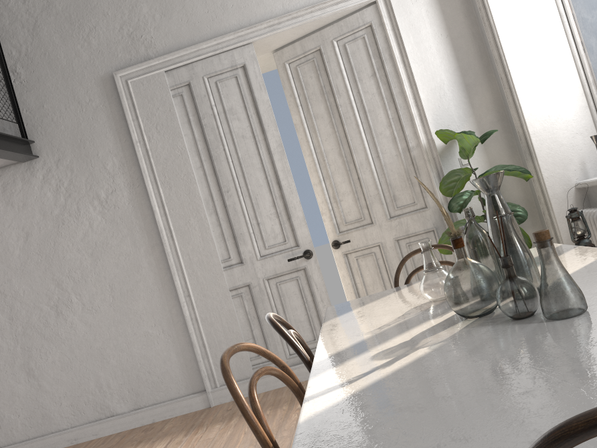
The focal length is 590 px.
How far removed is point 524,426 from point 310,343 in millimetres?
4116

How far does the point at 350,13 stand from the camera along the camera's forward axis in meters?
4.99

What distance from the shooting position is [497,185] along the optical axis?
1.96m

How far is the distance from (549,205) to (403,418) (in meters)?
3.76

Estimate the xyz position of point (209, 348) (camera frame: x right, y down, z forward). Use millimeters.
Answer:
(-750, 1045, 4977)

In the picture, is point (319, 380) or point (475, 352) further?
point (319, 380)

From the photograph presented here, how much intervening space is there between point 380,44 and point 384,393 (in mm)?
4102

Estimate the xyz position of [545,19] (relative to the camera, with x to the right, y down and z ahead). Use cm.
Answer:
(182, -150, 439)

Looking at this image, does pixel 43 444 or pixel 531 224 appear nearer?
pixel 531 224

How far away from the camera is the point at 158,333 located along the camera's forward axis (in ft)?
16.5

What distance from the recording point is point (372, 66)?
497 centimetres

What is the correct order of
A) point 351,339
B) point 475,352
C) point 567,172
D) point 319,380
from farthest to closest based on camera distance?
point 567,172 > point 351,339 > point 319,380 > point 475,352

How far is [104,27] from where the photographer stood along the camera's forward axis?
505 centimetres

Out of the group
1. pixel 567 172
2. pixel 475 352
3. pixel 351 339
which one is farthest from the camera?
pixel 567 172

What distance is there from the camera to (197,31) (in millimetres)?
4977

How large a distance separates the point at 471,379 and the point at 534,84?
3.76 meters

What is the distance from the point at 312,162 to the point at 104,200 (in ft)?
6.02

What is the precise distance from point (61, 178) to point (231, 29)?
1.93m

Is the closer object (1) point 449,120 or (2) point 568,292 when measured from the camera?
(2) point 568,292

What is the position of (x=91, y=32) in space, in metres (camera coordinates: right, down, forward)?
(-1.77, -1.64, 5.05)

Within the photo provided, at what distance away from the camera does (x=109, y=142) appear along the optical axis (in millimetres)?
5047

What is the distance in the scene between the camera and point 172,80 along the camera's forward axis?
5018 millimetres

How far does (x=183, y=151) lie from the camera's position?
4.99m
